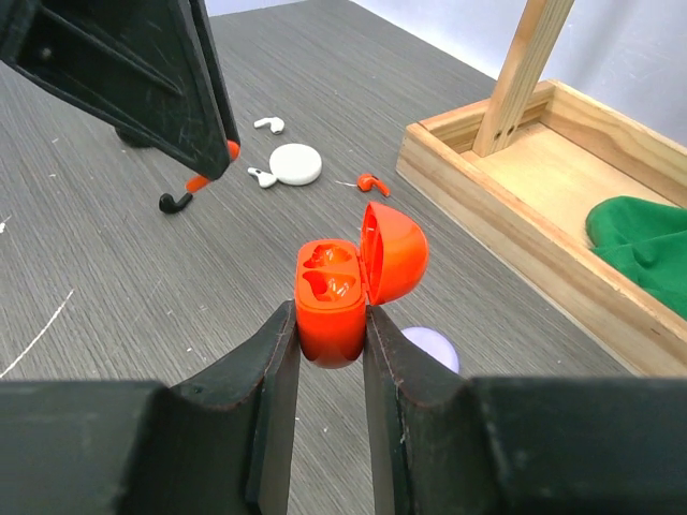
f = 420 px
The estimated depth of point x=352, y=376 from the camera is 27.8 centimeters.
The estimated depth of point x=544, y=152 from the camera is 46.6 centimeters.
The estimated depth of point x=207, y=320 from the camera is 29.5 centimeters.
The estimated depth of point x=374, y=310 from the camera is 13.2 centimeters.
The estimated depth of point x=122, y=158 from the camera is 40.2 centimeters.
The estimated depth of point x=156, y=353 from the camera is 27.5 centimeters.
